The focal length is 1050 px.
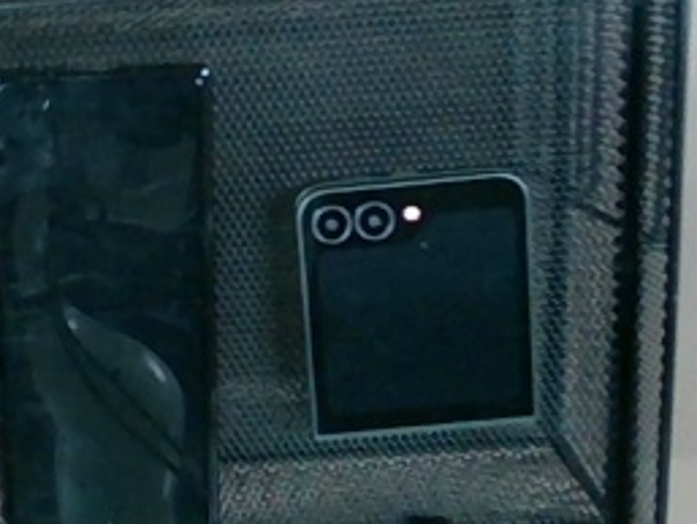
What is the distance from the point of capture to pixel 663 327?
0.349 metres

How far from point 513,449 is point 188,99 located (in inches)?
8.28

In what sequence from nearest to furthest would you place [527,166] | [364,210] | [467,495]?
[364,210], [527,166], [467,495]

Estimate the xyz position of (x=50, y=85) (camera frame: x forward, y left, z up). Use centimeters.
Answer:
(30.7, 9.0, 5.3)

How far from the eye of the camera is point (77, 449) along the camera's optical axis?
1.134 feet

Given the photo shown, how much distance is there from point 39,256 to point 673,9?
0.204 metres

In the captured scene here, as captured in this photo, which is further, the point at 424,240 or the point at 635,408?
the point at 635,408

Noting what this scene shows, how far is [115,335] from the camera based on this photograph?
335 mm

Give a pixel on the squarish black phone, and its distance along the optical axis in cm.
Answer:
[419,302], 34.2 cm

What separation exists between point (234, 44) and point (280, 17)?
1.6 cm

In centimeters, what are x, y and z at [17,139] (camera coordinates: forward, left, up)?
(31.0, 10.1, 3.7)

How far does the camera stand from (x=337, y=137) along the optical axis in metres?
0.335

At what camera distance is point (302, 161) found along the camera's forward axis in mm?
334

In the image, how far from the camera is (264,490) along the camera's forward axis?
39.8cm

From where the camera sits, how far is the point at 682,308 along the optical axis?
0.518 metres

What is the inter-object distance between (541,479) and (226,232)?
0.166 metres

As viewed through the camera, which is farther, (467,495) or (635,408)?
(467,495)

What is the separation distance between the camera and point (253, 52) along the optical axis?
321 millimetres

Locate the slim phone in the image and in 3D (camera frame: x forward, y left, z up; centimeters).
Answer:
[93,332], at (33.3, 8.2, -2.3)
